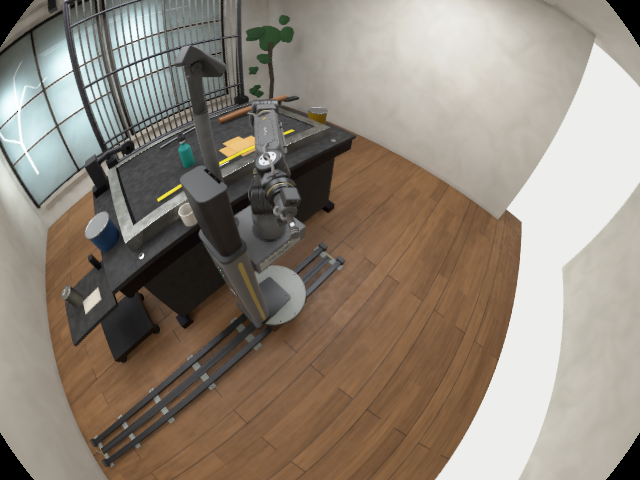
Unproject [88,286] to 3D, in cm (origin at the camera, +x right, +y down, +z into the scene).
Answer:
(-159.2, 32.0, 93.4)

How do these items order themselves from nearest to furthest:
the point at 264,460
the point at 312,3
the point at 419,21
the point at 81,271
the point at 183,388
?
the point at 264,460
the point at 183,388
the point at 81,271
the point at 419,21
the point at 312,3

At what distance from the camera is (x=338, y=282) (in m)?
1.816

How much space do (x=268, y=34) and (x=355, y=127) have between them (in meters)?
2.098

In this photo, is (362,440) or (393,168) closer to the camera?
(362,440)

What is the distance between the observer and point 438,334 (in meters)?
1.573

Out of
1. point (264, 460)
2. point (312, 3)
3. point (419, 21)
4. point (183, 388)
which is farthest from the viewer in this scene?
point (312, 3)

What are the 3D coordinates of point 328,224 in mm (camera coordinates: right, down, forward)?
(83, -151, 2185)

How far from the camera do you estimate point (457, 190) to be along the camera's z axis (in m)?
2.808

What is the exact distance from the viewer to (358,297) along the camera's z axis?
1.747 meters

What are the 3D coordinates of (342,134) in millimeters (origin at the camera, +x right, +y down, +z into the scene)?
(178, -834, 1641)

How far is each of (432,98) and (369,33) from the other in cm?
129.2

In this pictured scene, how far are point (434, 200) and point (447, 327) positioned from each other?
163.1 cm

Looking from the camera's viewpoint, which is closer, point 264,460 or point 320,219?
point 264,460

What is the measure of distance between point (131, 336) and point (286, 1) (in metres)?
5.147

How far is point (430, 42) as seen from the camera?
1.756 meters

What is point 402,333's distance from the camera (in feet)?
5.175

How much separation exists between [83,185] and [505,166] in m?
6.242

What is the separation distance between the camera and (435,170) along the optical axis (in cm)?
289.7

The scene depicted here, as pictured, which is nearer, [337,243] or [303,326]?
[303,326]

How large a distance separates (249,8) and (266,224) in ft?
14.748

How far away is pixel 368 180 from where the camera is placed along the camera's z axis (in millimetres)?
2677

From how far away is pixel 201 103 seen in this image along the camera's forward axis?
51.5 centimetres
